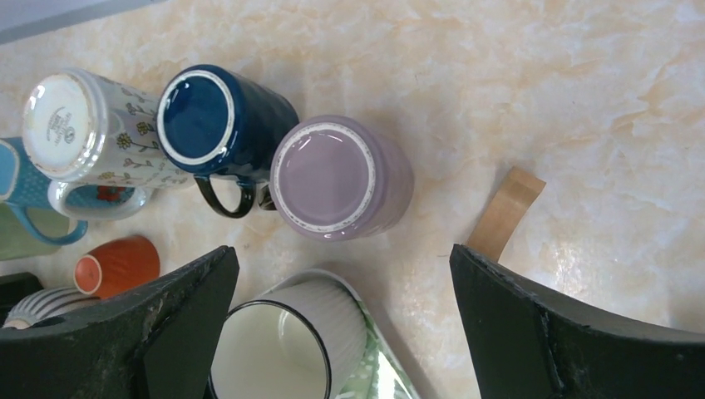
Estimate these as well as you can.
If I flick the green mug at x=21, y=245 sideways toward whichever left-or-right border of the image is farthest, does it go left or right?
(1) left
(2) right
2

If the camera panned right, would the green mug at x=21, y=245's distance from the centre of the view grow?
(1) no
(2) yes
2

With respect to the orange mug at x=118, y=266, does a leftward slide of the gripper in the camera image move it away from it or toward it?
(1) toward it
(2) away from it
1

